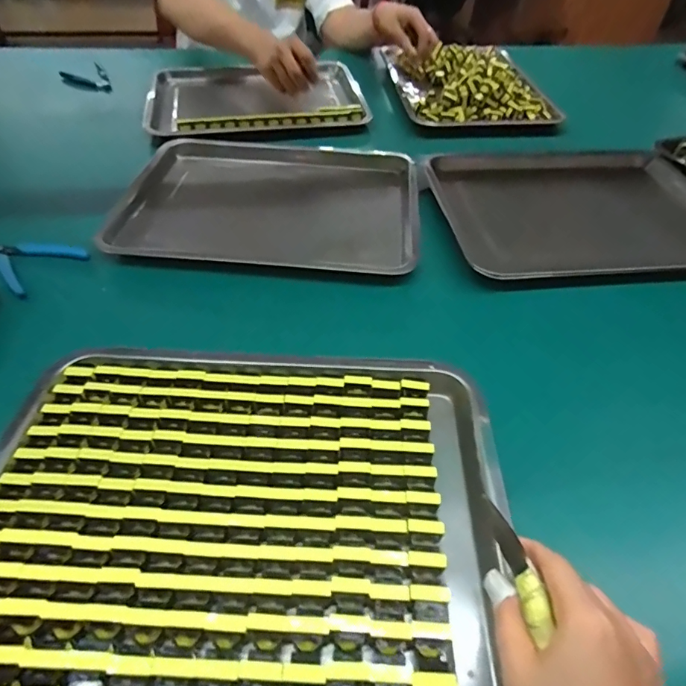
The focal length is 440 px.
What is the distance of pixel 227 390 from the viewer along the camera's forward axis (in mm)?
387

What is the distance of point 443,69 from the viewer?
37.75 inches

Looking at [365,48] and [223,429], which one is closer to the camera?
[223,429]

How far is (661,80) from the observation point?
114.3 centimetres

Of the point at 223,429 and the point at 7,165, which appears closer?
the point at 223,429

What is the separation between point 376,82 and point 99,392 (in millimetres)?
995

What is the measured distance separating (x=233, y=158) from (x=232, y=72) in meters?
0.381

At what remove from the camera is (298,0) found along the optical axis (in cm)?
119.3

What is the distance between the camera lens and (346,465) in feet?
1.109

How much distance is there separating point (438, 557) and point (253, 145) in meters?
0.703

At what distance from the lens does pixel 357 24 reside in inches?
43.82

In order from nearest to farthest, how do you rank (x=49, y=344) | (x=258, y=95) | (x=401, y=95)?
(x=49, y=344)
(x=401, y=95)
(x=258, y=95)

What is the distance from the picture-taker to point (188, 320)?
50.3cm

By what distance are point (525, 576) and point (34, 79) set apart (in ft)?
4.071

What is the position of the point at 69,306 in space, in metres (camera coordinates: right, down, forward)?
(-0.310, -0.042, 0.503)

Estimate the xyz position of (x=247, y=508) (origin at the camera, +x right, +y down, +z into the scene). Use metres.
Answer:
(-0.068, 0.119, 0.317)

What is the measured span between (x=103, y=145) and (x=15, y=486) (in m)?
0.980

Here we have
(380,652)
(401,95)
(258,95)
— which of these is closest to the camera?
(380,652)

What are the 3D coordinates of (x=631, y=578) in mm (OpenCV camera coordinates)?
(322, 264, 496)

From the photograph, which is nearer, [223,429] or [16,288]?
[223,429]

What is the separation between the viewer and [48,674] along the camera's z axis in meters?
0.245

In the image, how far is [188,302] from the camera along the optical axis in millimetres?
508

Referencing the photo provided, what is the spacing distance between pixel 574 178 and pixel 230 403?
2.049 feet
